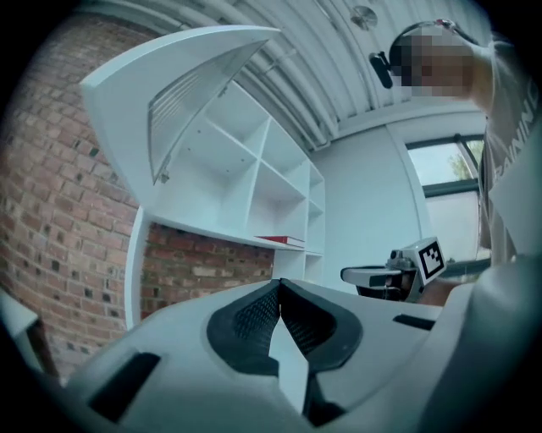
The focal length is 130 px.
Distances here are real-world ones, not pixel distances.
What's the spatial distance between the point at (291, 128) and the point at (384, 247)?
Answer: approx 157.0 centimetres
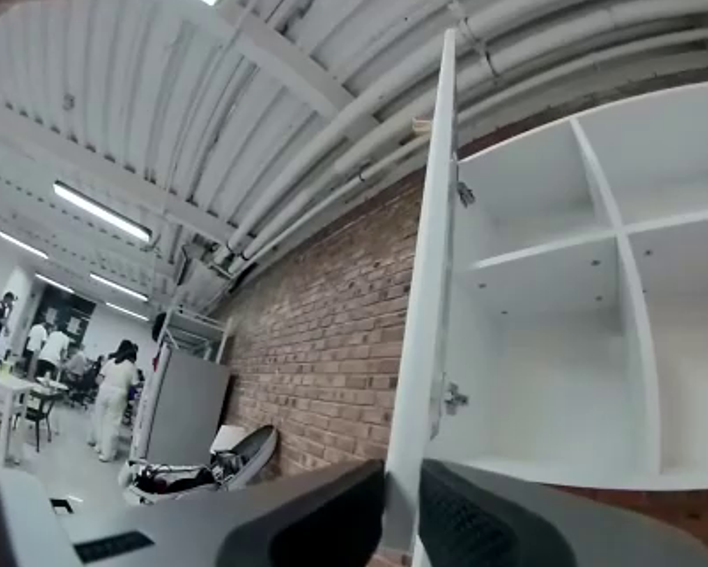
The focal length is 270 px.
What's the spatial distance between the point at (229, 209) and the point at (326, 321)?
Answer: approx 197.3 centimetres
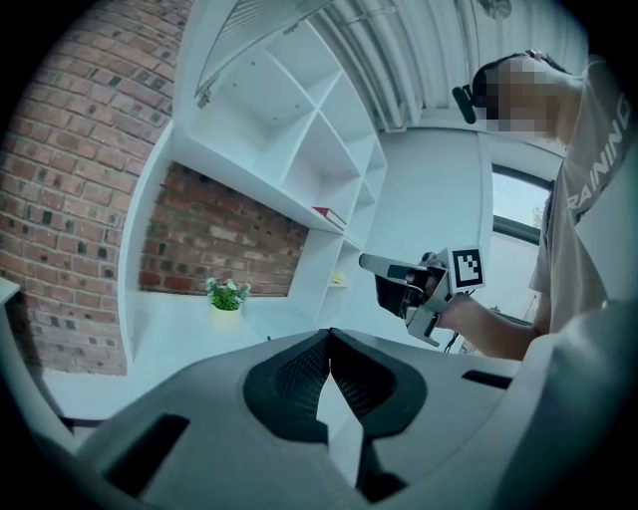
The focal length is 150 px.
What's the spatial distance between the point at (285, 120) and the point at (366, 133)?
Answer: approx 52.0 centimetres
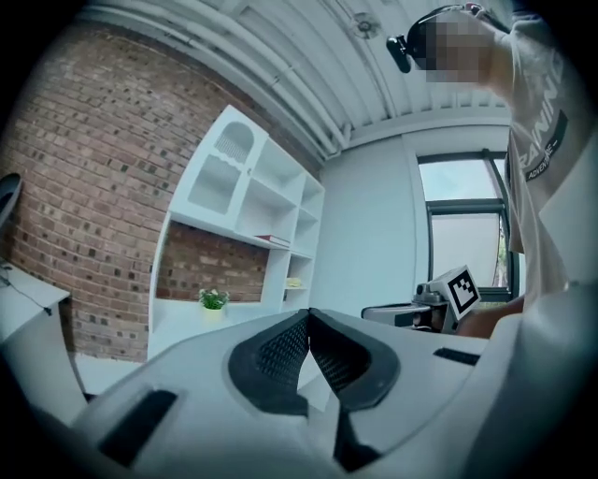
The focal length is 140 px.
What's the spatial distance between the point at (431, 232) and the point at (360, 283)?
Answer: approx 82.3 centimetres
